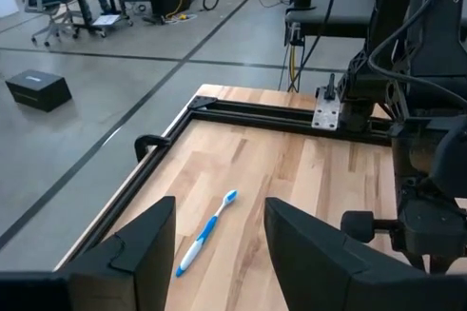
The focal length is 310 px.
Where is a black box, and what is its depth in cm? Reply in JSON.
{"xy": [38, 88], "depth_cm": 257.1}
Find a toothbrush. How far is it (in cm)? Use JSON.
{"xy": [230, 196], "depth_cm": 53.8}
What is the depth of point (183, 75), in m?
2.92
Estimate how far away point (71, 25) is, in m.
4.21
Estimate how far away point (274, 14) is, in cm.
401.7
